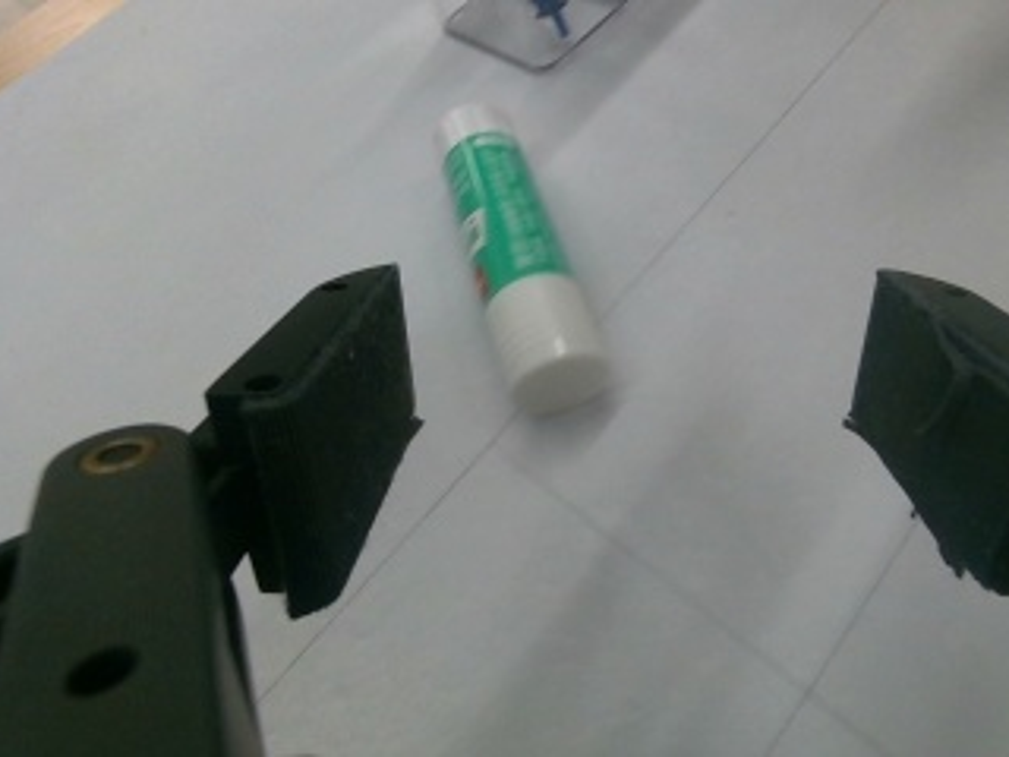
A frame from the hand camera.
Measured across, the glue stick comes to 2 centimeters.
